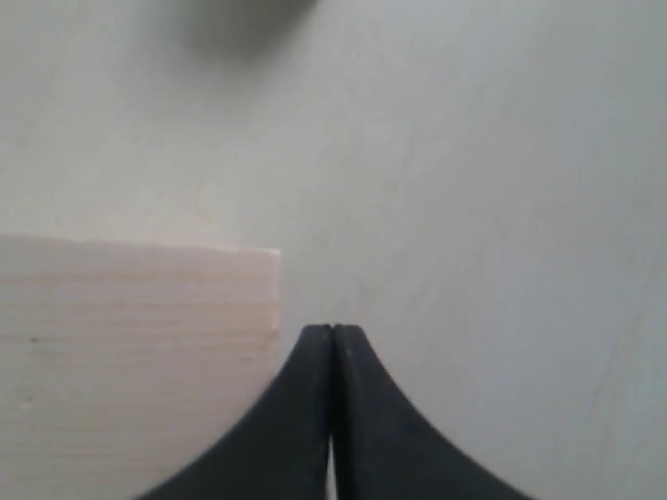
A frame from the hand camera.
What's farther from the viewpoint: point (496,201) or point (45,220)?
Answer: point (496,201)
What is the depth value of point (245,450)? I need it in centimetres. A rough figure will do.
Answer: approximately 7 centimetres
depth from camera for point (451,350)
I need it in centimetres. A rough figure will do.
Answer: approximately 20 centimetres
